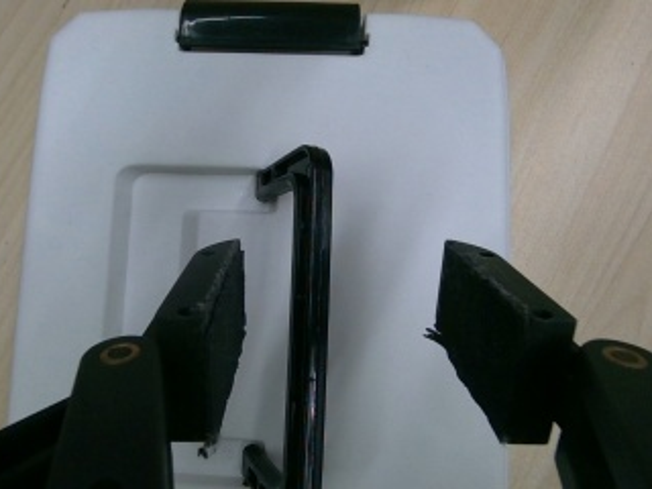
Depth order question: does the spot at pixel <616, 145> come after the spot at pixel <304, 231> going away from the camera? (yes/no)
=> Yes.
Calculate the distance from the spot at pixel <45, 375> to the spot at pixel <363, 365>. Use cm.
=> 11.1cm.
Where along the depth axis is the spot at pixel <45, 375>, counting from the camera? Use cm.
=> 15.0cm.
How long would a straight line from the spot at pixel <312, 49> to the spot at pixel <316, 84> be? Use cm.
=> 1.3cm.
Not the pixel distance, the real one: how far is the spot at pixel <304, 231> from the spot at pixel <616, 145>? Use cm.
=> 15.8cm.
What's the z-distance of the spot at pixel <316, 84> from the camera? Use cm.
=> 15.9cm.
